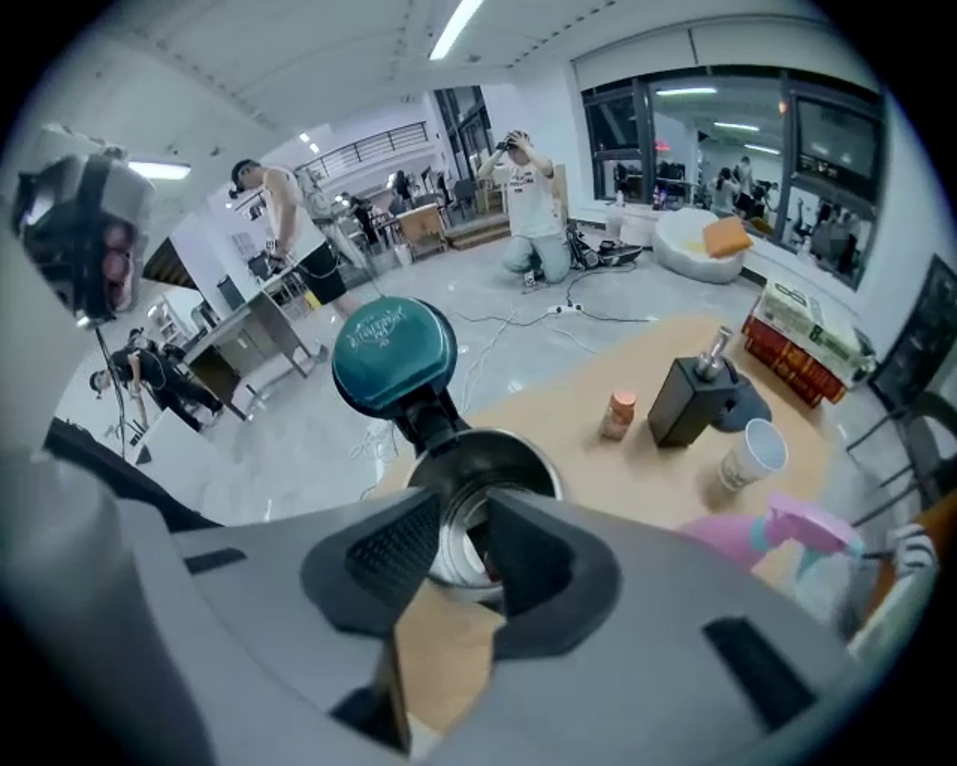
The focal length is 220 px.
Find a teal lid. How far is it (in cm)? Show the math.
Location: (394, 347)
Edges: (336, 379), (445, 325)
Size in pixels = √((445 - 336)² + (379 - 325)²) = 122 px
Physical size ≈ 7.9 cm
Depth = focal length × physical size / size in pixels = 220 × 7.9 / 122 = 14.2 cm
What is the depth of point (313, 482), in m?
0.990
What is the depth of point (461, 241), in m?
3.206
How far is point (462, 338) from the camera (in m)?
1.497
